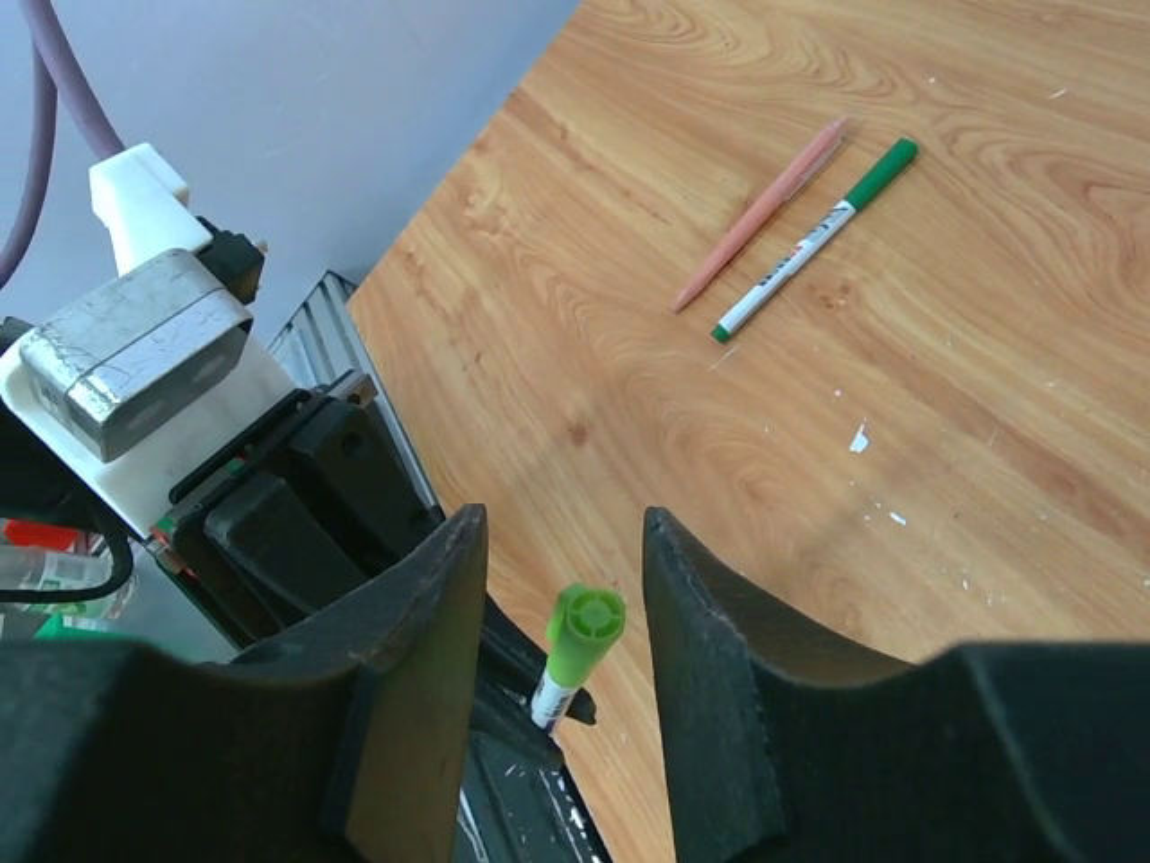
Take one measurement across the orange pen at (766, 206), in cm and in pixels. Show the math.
True size ≈ 14.3 cm
Edge pixels: (670, 308), (847, 121)
Apparent size = √((847 − 670)² + (308 − 121)²) = 257 px
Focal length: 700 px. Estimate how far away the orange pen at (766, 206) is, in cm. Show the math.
Depth = focal length × true size ÷ apparent size = 700 × 14.3 ÷ 257 = 38.9 cm
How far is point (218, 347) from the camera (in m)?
0.161
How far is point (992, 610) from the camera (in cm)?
27.7
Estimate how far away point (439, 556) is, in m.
0.111
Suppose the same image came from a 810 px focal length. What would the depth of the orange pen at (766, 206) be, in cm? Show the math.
Depth = focal length × true size ÷ apparent size = 810 × 14.3 ÷ 257 = 45.1 cm
